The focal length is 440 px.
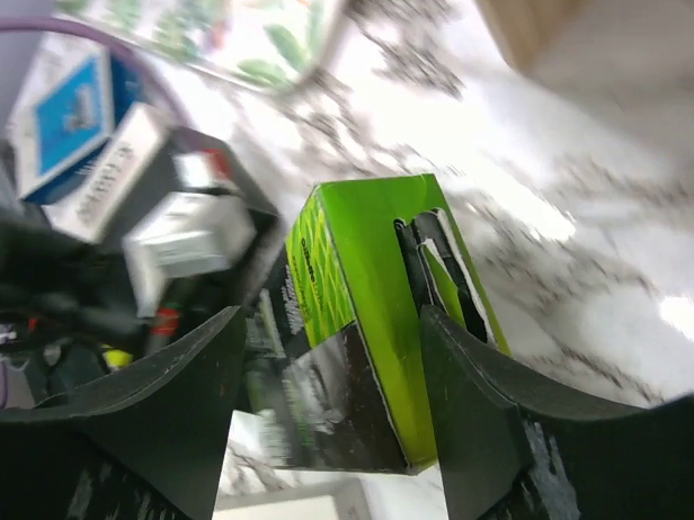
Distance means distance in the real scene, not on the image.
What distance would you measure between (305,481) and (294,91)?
0.967 ft

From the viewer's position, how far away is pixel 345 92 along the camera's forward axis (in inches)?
12.71

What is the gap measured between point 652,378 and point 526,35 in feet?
0.622

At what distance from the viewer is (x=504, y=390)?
0.256 ft

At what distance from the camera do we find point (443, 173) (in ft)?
0.919

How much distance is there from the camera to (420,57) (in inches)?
11.56

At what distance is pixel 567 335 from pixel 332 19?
27.3 centimetres

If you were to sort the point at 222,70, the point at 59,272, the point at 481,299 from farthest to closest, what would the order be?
the point at 222,70 → the point at 59,272 → the point at 481,299

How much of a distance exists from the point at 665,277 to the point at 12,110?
0.804 meters

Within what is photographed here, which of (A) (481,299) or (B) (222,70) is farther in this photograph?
(B) (222,70)

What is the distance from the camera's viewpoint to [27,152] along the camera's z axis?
0.504 metres

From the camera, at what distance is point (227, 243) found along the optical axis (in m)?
0.234

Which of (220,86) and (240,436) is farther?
(220,86)

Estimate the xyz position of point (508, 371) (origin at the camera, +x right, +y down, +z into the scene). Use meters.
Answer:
(0.032, 0.022, 0.088)

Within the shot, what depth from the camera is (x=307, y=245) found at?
0.175 m

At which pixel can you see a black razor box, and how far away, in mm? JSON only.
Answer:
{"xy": [352, 268], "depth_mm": 151}

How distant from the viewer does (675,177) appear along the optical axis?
0.217 m

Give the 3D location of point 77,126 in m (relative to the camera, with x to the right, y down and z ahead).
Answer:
(-0.280, -0.139, 0.454)
